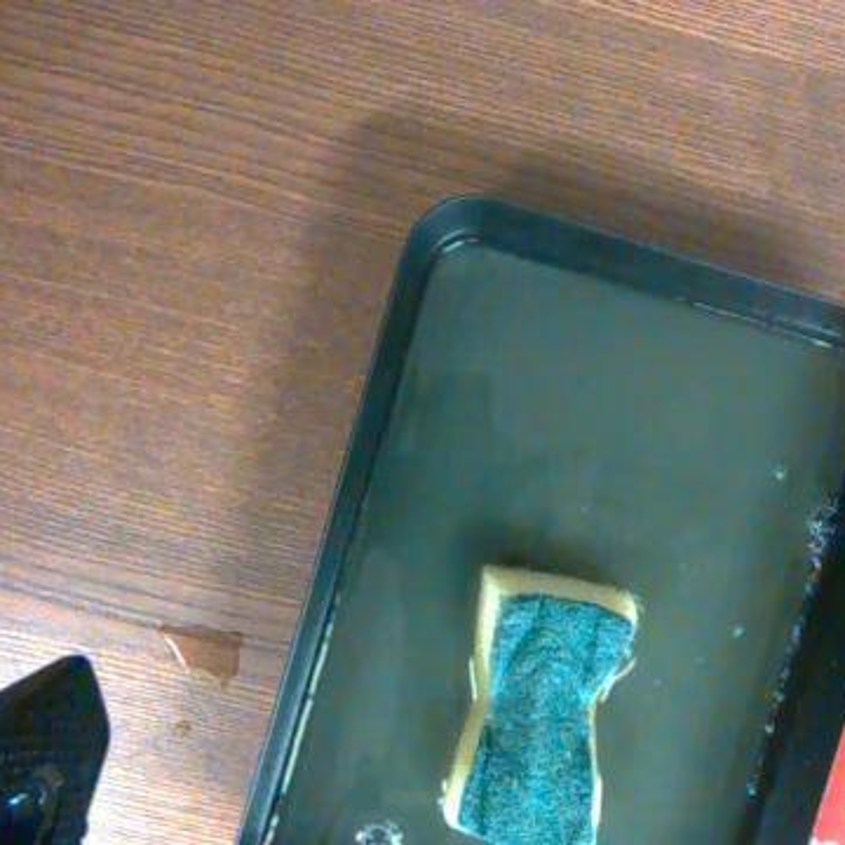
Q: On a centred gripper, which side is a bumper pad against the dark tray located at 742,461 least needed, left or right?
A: left
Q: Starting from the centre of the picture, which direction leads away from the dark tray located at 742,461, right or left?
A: left
